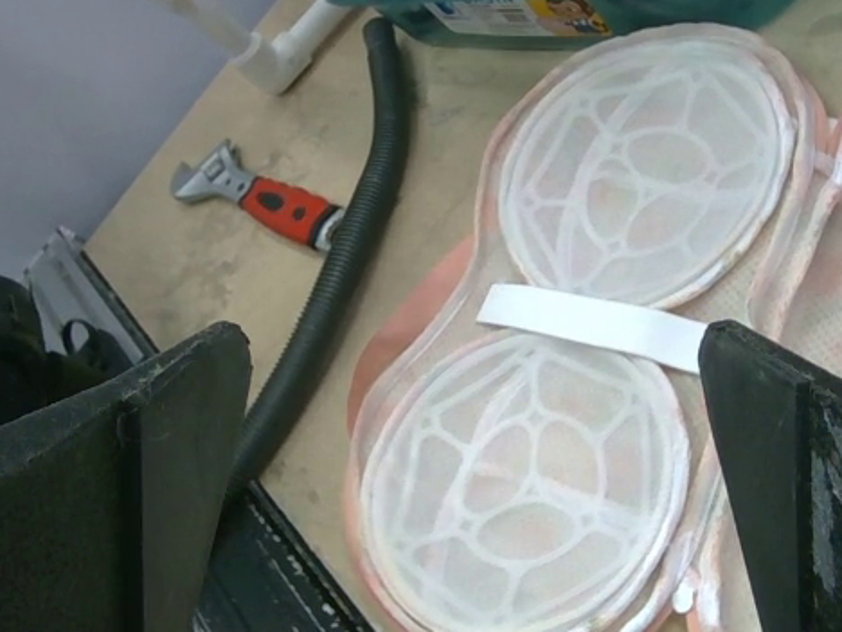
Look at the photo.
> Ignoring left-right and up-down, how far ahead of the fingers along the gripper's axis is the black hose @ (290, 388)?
Roughly 139 millimeters
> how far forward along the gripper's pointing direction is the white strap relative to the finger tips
Roughly 108 millimeters
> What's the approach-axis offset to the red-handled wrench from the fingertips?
Roughly 286 millimeters
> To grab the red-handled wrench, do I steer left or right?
Left
